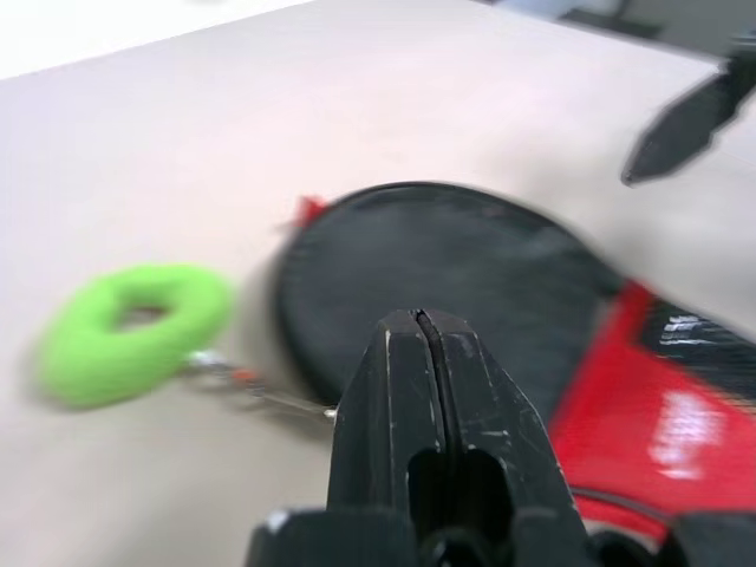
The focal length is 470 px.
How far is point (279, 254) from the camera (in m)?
0.261
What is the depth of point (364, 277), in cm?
22.5
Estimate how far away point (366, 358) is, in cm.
7.7
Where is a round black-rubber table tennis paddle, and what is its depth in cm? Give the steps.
Pixel: (416, 245)
Edges: (274, 284), (603, 310)
Size in the image = sqrt((603 - 274)^2 + (310 - 284)^2) = 330 px
Actual size: about 16.1 cm
Distance = focal length * actual size / size in the image = 470 * 16.1 / 330 = 22.9 cm
